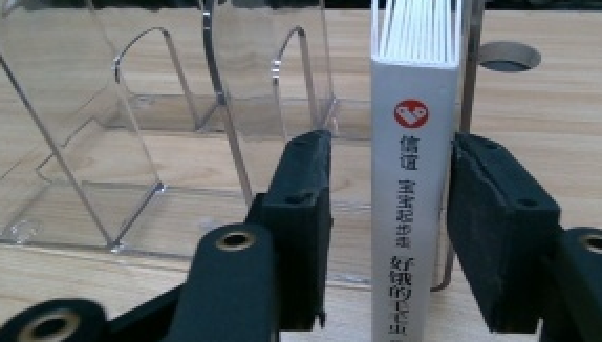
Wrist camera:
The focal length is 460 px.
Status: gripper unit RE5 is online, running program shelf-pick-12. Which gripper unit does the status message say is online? The gripper unit that is online is RE5.
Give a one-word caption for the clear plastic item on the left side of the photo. Rack
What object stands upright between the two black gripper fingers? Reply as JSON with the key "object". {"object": "book"}
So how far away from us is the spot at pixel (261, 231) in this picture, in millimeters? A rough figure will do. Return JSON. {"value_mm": 74}
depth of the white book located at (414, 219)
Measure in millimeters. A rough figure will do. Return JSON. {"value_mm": 90}
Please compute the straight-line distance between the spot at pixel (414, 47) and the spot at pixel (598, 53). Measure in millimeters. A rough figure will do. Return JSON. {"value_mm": 318}
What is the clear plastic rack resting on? The clear plastic rack is resting on a light wooden surface.
